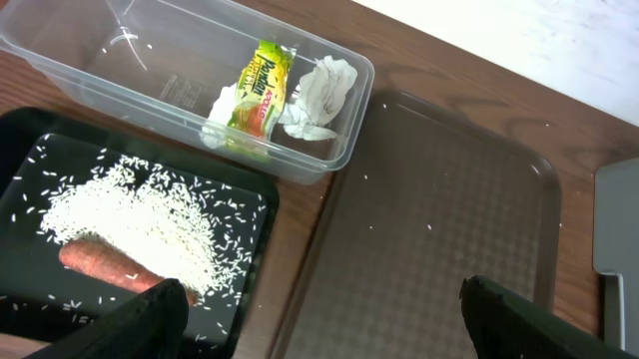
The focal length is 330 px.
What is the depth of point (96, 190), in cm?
33.4
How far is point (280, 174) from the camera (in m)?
0.367
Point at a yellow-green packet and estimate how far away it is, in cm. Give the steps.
Position in the image: (262, 85)
Edge pixels: (238, 80), (285, 96)
Size in the image = sqrt((285 - 238)**2 + (96 - 80)**2) = 50 px
Real size ~ 5.3 cm
Depth = focal length * real size / size in the image = 330 * 5.3 / 50 = 35.0 cm
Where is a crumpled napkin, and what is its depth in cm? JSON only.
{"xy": [319, 95], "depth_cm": 35.6}
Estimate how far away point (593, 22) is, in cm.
40.8
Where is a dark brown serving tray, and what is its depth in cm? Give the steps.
Position in the image: (450, 199)
Edge pixels: (321, 218), (552, 301)
Size in the image = sqrt((552 - 321)**2 + (301 - 218)**2) = 245 px
Real size ~ 30.7 cm
Depth = focal length * real size / size in the image = 330 * 30.7 / 245 = 41.4 cm
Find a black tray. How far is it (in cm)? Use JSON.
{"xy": [29, 150], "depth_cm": 33.1}
